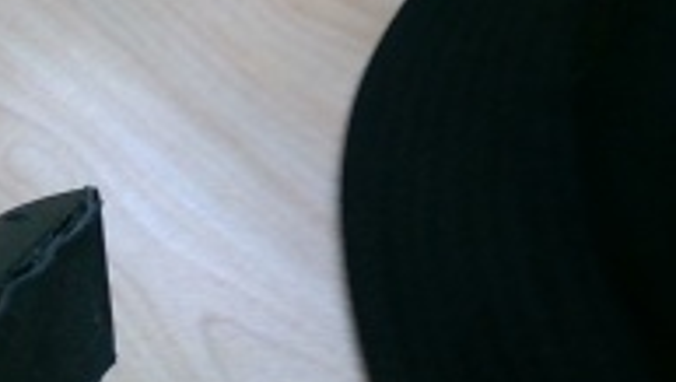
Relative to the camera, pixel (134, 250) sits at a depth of 21cm.
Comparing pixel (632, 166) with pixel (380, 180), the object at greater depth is pixel (380, 180).
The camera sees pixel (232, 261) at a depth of 21cm.
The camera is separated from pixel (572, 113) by 20cm.
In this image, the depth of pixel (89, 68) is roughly 24cm.
